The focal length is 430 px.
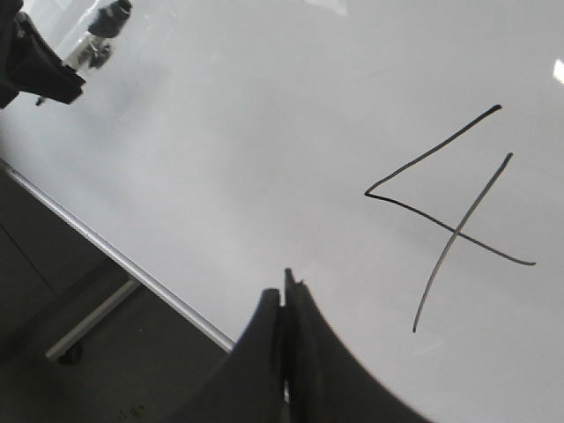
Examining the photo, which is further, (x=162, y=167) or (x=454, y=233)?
(x=162, y=167)

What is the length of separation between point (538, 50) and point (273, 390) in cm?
30.7

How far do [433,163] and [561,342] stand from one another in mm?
153

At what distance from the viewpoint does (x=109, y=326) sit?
50.65 inches

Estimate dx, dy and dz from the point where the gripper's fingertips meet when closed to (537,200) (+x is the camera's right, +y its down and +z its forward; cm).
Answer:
(17.5, -3.3, 18.6)

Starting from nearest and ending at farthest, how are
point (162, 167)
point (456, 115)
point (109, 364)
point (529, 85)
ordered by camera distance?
point (529, 85) → point (456, 115) → point (162, 167) → point (109, 364)

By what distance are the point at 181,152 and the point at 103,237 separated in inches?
8.17

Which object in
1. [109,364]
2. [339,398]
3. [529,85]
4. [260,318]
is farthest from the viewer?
[109,364]

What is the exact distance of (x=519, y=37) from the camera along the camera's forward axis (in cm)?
29.3

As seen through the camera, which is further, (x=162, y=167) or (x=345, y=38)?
(x=162, y=167)

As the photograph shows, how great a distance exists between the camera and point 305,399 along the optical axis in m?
0.069

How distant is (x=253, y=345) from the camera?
0.083m

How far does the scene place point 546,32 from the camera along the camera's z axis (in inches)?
11.18

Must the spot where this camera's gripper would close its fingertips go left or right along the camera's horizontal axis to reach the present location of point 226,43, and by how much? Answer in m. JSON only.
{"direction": "left", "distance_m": 0.055}

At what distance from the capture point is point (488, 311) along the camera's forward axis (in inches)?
13.05

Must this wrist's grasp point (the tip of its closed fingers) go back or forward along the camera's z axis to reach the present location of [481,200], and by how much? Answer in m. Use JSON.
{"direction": "forward", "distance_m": 0.207}

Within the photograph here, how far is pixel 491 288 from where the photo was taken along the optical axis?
0.328 m

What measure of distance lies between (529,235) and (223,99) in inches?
11.65

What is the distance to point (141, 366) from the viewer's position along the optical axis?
120.1 cm

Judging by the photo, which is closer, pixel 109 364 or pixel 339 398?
pixel 339 398

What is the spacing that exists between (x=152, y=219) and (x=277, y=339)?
0.479 metres

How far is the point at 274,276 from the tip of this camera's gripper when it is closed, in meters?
0.333

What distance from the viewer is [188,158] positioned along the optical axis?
0.483 meters

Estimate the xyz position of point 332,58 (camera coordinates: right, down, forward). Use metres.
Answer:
(0.045, -0.121, 0.368)

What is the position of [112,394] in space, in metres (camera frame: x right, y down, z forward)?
(-0.444, 0.514, 1.165)

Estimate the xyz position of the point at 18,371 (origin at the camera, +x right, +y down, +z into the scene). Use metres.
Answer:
(-0.728, 0.475, 1.220)

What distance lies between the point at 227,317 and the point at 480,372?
26.6cm
